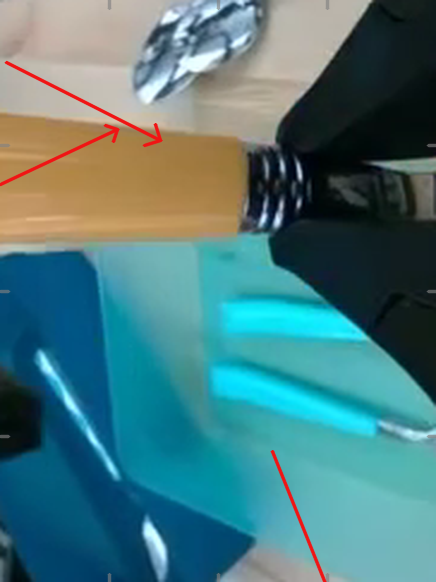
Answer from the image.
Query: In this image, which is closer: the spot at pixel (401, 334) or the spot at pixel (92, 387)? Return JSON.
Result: {"value": "spot at pixel (401, 334)"}
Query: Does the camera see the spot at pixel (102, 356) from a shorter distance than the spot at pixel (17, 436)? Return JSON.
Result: {"value": false}
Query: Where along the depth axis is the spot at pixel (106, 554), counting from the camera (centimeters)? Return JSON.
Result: {"value_cm": 60.8}
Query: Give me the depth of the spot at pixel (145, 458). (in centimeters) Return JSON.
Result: {"value_cm": 45.7}
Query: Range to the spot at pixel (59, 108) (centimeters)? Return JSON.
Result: {"value_cm": 52.3}
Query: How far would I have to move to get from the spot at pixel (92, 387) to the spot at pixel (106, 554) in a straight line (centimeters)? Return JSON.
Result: {"value_cm": 18.7}
